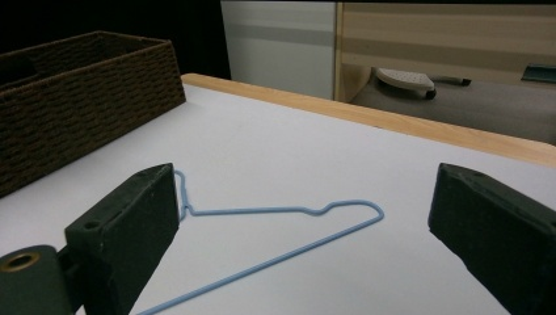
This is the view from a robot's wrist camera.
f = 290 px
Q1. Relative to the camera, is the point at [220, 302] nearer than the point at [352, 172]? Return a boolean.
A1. true

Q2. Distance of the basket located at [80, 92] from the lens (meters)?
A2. approx. 0.416 m

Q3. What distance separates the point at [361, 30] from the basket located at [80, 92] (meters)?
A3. approx. 1.302 m

